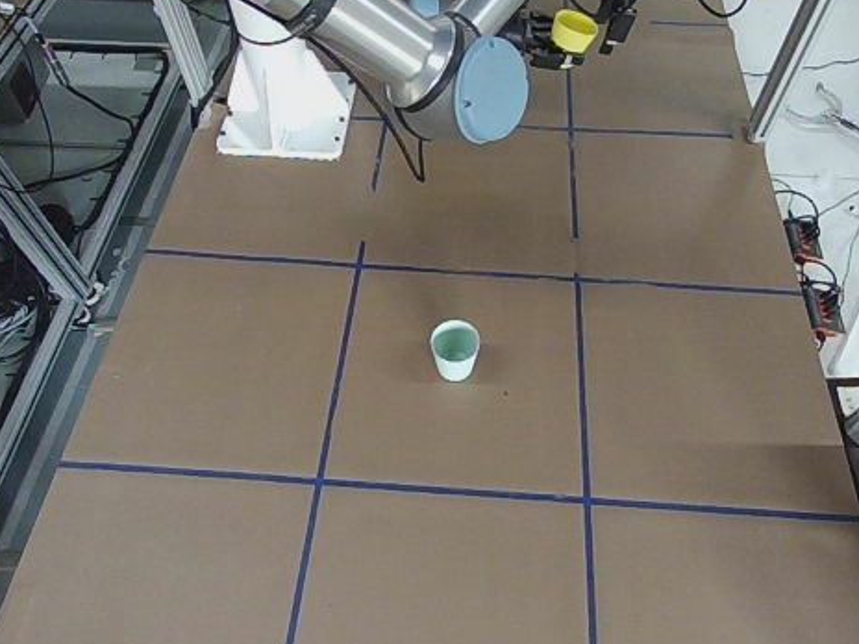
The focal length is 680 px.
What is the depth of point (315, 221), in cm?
131.2
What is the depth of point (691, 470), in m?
1.033
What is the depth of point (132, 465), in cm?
103.6
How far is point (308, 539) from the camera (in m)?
0.976
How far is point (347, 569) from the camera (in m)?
0.952
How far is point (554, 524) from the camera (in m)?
0.986
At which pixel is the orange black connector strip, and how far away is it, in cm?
(822, 302), 128.1 cm
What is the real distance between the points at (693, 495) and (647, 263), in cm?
43.0
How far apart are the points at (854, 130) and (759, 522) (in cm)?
108.5
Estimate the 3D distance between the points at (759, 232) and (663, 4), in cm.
75.0
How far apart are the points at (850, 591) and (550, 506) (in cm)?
41.6
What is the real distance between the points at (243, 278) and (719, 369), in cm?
83.9
